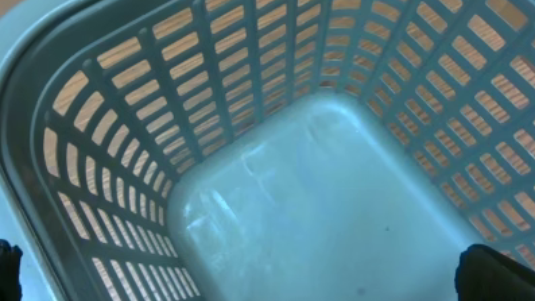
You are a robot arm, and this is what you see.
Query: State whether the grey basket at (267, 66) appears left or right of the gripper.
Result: I'd say right.
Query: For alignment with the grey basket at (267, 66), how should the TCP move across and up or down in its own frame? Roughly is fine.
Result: It's 1 in to the right and 2 in down.
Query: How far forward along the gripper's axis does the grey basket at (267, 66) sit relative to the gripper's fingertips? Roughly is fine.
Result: 10 in more.
